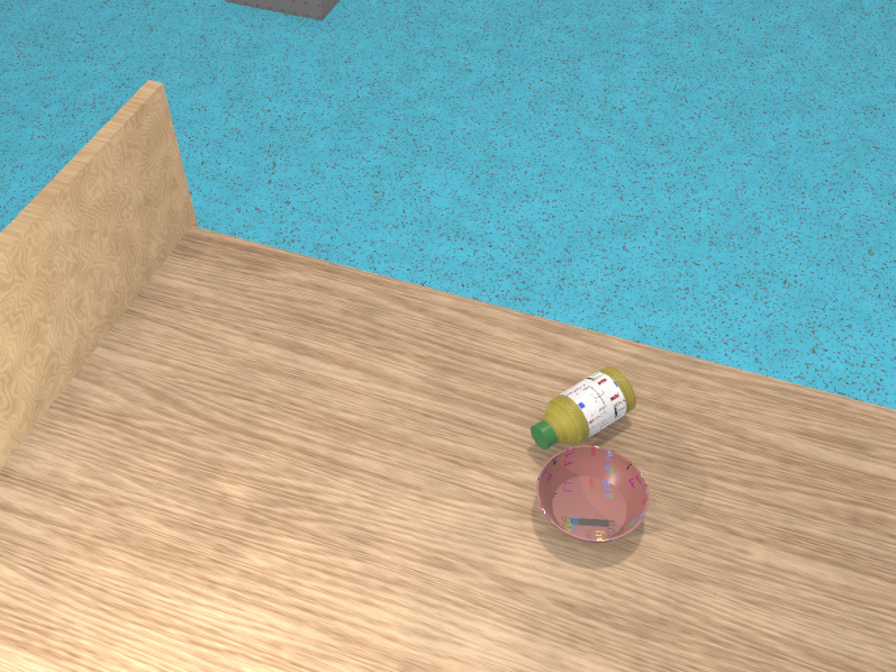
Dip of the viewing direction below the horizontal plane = 49 deg
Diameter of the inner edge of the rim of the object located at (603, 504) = 0.113 m
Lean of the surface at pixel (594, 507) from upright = 90 deg
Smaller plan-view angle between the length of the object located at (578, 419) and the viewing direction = 54 deg
